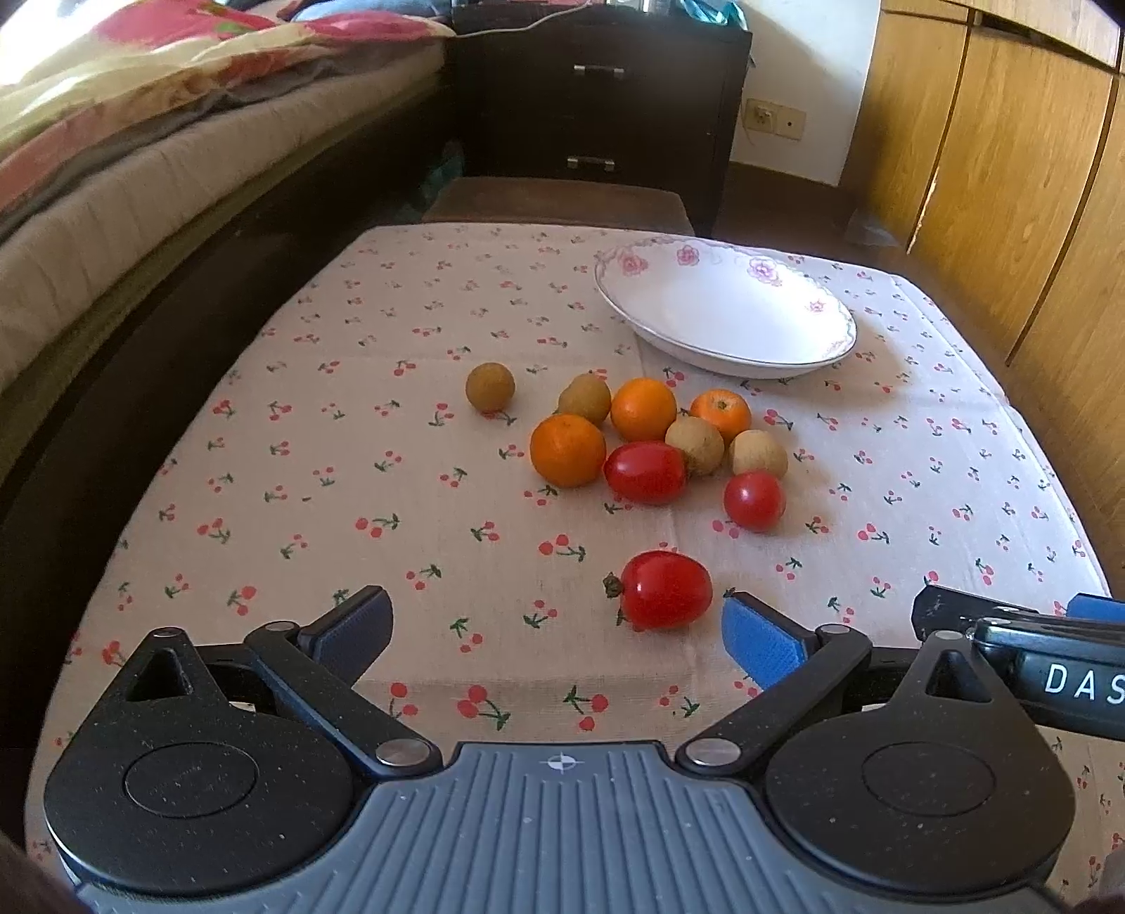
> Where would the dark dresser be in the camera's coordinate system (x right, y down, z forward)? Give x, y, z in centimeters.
(8.0, -73.0, 81.0)
